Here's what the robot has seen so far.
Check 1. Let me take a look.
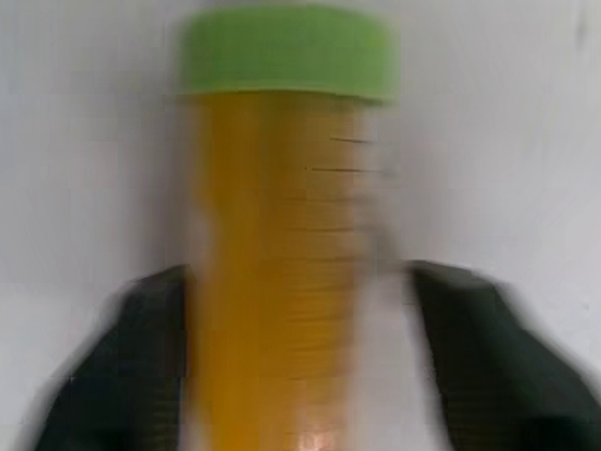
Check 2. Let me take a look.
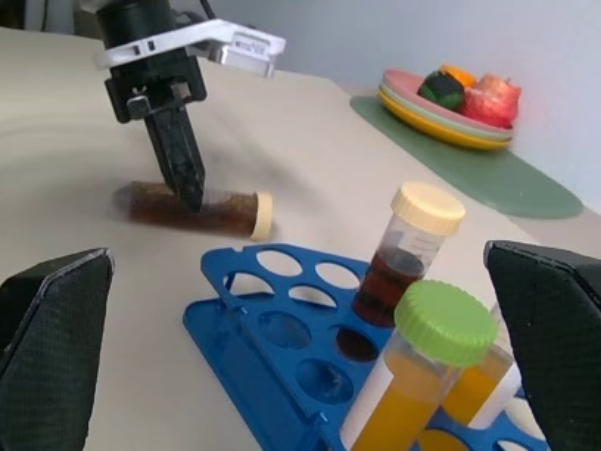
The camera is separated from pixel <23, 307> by 6.9 cm.
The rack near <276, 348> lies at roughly 26.3 cm from the camera.
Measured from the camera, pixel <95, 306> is 9.1 cm away.
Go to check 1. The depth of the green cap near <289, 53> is 8.9 cm.
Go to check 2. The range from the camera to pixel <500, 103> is 78.7 cm.
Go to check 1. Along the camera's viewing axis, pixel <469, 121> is 11.7 cm out.
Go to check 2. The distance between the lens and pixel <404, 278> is 29.4 cm.
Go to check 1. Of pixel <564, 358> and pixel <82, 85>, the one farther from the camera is pixel <82, 85>.
